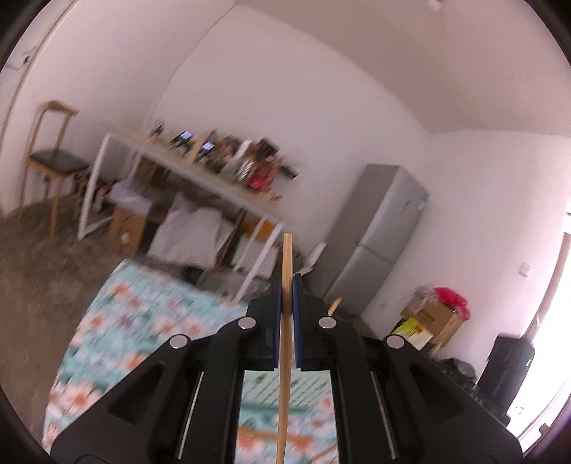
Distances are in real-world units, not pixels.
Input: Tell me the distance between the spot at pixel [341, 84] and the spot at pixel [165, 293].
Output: 2.79 metres
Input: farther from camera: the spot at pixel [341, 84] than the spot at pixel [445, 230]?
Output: Yes
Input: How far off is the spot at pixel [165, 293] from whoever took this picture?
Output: 0.42 metres
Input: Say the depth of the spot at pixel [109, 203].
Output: 1.40 metres
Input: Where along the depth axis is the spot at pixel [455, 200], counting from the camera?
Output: 1.85 metres
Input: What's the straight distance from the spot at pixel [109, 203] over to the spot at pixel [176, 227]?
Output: 0.78 metres
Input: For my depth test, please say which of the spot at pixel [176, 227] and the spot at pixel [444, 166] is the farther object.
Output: The spot at pixel [444, 166]
